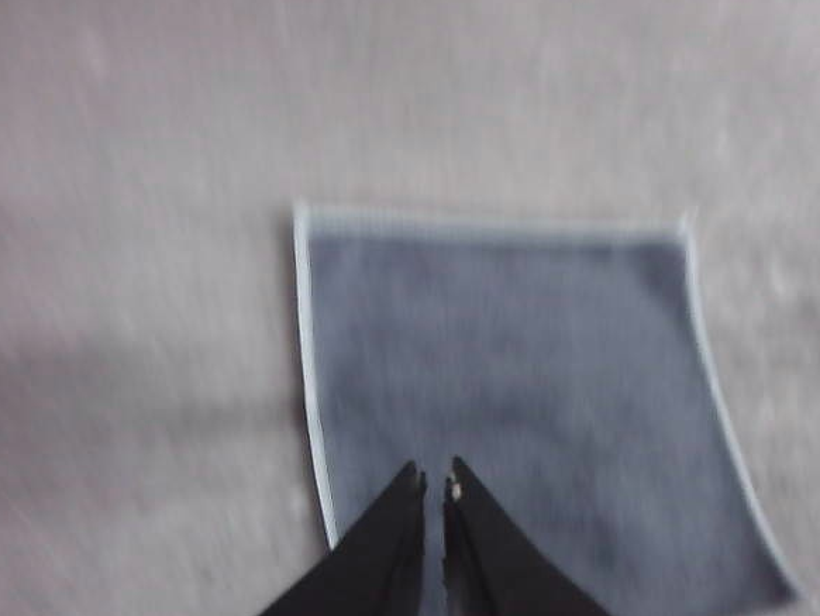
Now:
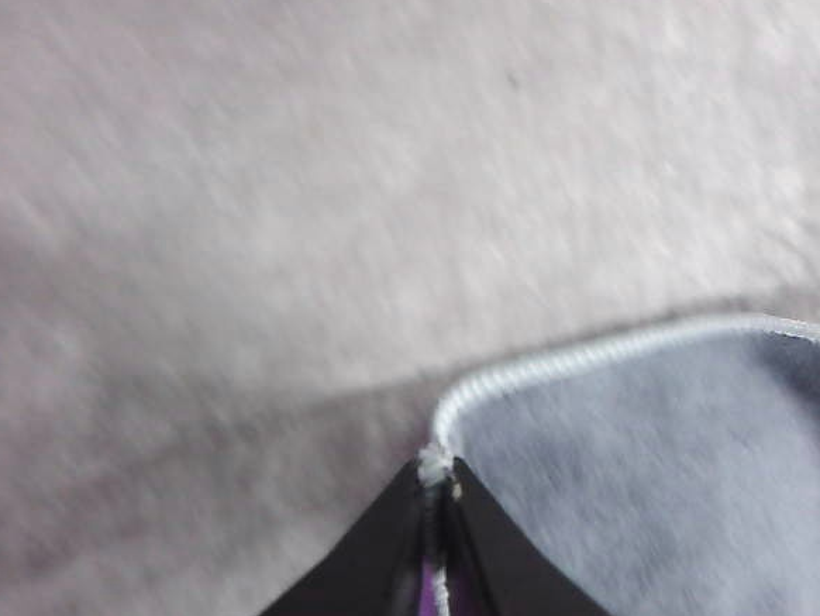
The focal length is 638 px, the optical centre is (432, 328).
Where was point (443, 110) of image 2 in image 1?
[366, 119]
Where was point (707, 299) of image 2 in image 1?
[557, 224]
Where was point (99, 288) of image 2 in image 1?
[212, 158]
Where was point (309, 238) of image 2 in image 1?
[295, 156]
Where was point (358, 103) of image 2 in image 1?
[322, 113]
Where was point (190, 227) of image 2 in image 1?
[247, 145]
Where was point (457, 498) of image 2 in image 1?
on the gripper
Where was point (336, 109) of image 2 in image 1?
[311, 114]
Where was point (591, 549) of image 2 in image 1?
[453, 318]
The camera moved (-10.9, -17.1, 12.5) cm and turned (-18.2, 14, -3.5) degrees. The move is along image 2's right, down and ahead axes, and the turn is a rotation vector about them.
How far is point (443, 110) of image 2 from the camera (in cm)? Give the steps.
Match in image 1: (366, 119)
Lens distortion: small
Without the rotation = (366, 119) rotated by (18.2, -14, 3.5) degrees = (195, -176)
Disparity in y = -176 - 110 = -286 px
Pixels from centre = -176 - 328 = -504 px
Depth = (focal length · move down - pixels from centre · move ahead) / disparity = (638 · (-17.1) - (-504) · 12.5) / (-286) = (-10909.8 - (-6300)) / (-286) = -4609.8 / (-286) = 16.1 cm
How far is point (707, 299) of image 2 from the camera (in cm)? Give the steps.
Match in image 1: (557, 224)
Lens distortion: small
Without the rotation = (557, 224) rotated by (18.2, -14, 3.5) degrees = (416, 4)
Disparity in y = 4 - 299 = -295 px
Pixels from centre = 4 - 328 = -324 px
Depth = (focal length · move down - pixels from centre · move ahead) / disparity = (638 · (-17.1) - (-324) · 12.5) / (-295) = (-10909.8 - (-4050)) / (-295) = -6859.8 / (-295) = 23.3 cm
